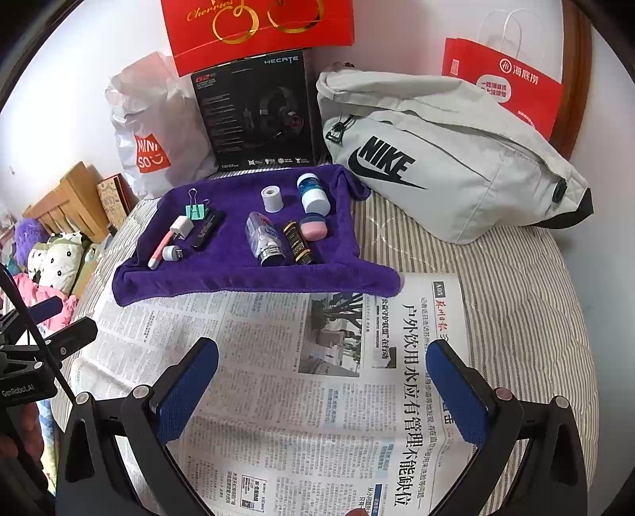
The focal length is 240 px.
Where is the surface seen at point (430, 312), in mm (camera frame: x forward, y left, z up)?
(245, -118, -46)

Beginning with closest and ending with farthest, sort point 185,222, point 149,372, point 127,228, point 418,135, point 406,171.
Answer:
1. point 149,372
2. point 418,135
3. point 406,171
4. point 185,222
5. point 127,228

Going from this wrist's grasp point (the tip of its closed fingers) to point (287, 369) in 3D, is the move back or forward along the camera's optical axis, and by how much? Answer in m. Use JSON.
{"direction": "forward", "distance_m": 0.100}

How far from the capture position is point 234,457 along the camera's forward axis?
0.549 feet

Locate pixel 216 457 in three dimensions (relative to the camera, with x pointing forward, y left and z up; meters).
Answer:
(0.166, 0.101, -0.178)

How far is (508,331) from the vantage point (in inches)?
8.88

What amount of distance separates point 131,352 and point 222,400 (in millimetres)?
158

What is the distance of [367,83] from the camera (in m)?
0.264

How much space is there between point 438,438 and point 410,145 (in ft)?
1.080

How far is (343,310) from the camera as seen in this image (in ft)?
0.864

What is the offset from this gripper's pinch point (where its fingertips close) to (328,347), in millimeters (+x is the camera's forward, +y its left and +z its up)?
(112, -4, -42)

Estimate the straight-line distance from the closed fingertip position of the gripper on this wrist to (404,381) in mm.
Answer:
133

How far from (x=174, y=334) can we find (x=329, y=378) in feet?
0.645

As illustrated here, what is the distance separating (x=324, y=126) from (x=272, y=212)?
0.628 ft

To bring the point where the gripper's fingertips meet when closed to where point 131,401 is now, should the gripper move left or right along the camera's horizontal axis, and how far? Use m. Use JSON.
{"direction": "left", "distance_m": 0.064}

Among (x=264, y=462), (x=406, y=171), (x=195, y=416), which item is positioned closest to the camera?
(x=264, y=462)

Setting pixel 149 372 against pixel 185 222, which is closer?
pixel 149 372

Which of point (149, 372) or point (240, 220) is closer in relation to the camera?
point (149, 372)

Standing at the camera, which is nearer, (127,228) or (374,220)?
(374,220)

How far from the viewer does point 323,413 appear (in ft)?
0.649

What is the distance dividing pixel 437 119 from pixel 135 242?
54.7 cm

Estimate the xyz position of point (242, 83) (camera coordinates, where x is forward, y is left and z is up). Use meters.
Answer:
(0.308, 0.136, 0.316)

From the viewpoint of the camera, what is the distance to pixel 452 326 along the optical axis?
0.760 ft

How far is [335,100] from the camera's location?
0.977 ft

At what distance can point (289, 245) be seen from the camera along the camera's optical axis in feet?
1.054

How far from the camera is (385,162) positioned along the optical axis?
309mm

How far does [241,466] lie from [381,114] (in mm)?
467
